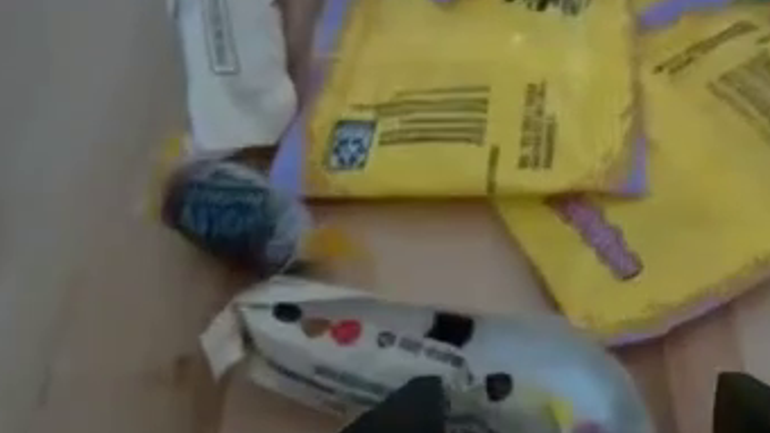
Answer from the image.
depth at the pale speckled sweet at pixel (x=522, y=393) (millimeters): 108
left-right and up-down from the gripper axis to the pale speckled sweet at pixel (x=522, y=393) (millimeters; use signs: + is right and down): (-6, -2)
